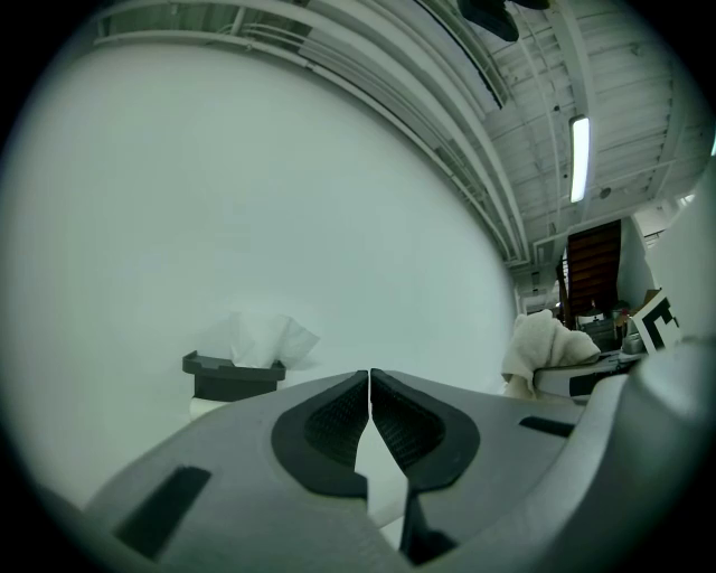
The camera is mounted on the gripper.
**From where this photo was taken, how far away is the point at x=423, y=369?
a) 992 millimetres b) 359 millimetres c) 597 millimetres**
c) 597 millimetres

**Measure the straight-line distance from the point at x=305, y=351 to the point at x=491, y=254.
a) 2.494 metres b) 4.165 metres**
a) 2.494 metres

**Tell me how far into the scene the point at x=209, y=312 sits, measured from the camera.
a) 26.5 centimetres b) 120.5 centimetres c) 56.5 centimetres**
a) 26.5 centimetres

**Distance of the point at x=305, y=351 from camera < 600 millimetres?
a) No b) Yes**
b) Yes

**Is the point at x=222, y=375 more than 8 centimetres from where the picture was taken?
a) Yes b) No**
a) Yes

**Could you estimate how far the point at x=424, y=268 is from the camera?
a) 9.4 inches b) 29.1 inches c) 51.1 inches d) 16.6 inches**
b) 29.1 inches

